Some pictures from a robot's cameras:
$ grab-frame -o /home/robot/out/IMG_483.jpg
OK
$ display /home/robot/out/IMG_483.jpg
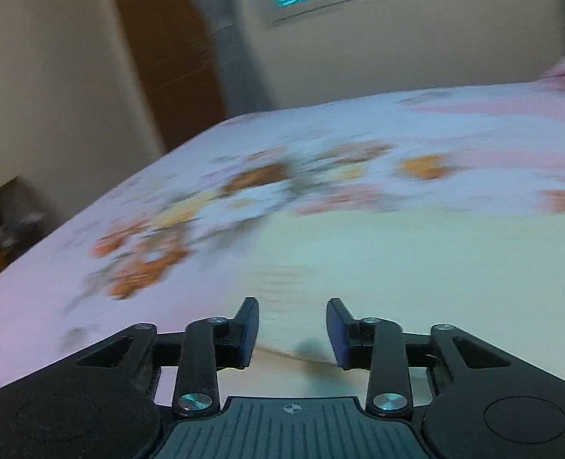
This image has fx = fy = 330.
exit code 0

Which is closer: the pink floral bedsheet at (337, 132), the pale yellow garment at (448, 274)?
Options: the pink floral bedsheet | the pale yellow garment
the pale yellow garment

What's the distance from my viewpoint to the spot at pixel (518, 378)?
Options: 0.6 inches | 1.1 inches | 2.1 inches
2.1 inches

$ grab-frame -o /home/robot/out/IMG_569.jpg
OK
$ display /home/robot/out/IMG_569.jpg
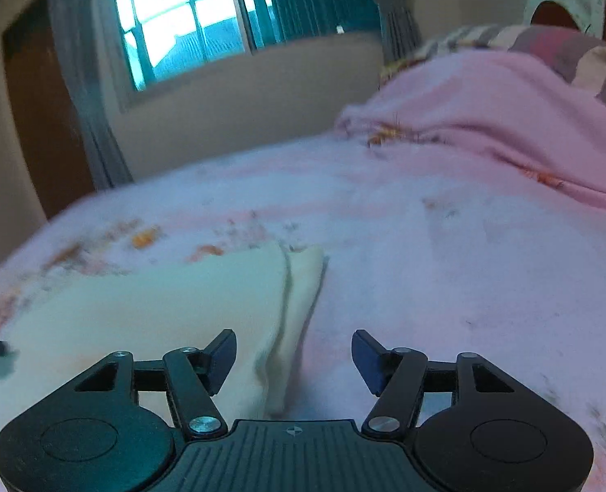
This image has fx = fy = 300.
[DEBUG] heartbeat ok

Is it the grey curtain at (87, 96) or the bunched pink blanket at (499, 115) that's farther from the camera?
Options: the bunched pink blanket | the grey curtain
the grey curtain

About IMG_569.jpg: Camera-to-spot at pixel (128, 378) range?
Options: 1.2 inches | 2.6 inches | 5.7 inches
2.6 inches

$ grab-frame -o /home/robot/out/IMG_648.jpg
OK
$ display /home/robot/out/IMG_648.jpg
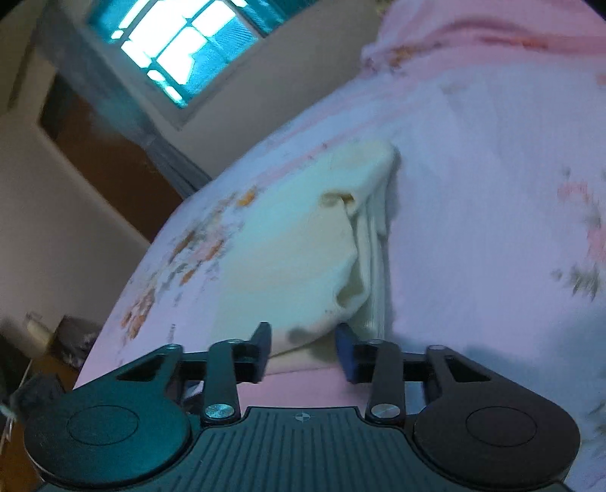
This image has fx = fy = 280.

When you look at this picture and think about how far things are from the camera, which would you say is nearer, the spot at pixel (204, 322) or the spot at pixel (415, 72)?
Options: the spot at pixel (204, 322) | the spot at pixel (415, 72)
the spot at pixel (204, 322)

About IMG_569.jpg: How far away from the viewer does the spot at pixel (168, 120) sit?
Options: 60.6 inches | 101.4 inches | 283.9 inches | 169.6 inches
60.6 inches

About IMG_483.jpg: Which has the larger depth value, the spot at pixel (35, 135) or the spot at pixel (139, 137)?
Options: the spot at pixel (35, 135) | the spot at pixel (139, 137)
the spot at pixel (139, 137)

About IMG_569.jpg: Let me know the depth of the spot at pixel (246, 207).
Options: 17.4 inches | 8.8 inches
17.4 inches

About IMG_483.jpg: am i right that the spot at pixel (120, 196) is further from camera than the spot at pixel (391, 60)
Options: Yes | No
No

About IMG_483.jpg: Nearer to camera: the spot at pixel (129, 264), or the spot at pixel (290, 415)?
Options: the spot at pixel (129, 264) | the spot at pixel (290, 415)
the spot at pixel (290, 415)

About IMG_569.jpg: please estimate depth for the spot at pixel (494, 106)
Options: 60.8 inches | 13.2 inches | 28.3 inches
13.2 inches

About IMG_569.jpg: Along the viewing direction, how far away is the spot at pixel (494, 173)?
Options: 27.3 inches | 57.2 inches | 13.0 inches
13.0 inches

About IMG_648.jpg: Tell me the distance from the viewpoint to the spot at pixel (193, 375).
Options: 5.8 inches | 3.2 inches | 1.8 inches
3.2 inches

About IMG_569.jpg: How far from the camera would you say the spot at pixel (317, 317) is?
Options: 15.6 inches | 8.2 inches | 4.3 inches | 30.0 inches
8.2 inches

